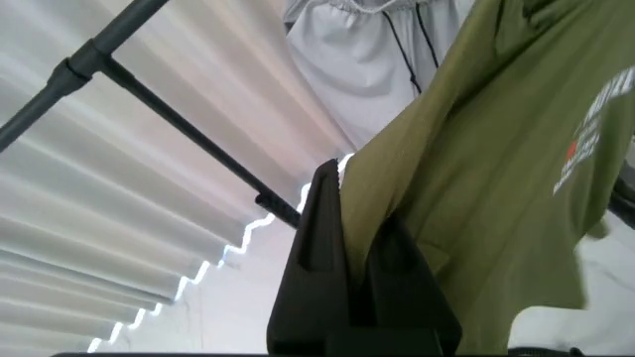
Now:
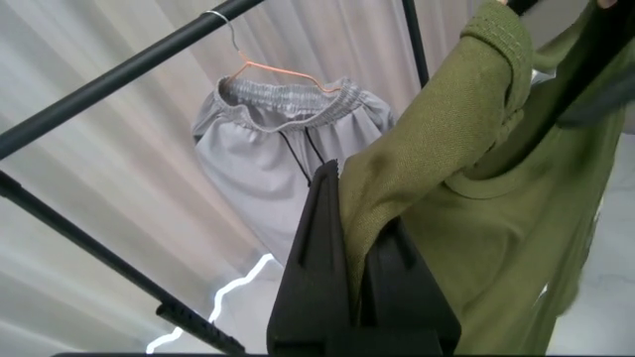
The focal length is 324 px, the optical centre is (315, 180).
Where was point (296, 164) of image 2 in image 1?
[399, 53]
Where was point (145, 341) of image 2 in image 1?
[244, 223]
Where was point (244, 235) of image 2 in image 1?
[330, 135]
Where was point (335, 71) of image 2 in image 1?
out of view
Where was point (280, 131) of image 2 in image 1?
[383, 11]
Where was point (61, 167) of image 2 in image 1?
[162, 62]
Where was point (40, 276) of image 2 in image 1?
[159, 161]
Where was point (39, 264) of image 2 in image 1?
[157, 151]
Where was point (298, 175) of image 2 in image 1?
[399, 67]
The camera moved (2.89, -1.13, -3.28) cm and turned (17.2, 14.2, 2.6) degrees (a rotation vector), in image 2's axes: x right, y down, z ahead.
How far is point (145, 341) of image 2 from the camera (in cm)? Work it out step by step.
Match in image 1: (244, 223)
Lens distortion: small
Without the rotation = (244, 223) rotated by (-17.2, -14.2, -2.6) degrees = (145, 346)
Parallax in y = 346 - 341 = 5 px, too small to triangulate
Depth by eye: about 149.4 cm
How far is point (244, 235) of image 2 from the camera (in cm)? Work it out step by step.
Match in image 1: (330, 135)
Lens distortion: small
Without the rotation = (330, 135) rotated by (-17.2, -14.2, -2.6) degrees = (248, 235)
Parallax in x = 248 - 244 = 4 px, too small to triangulate
Depth by eye: about 151.2 cm
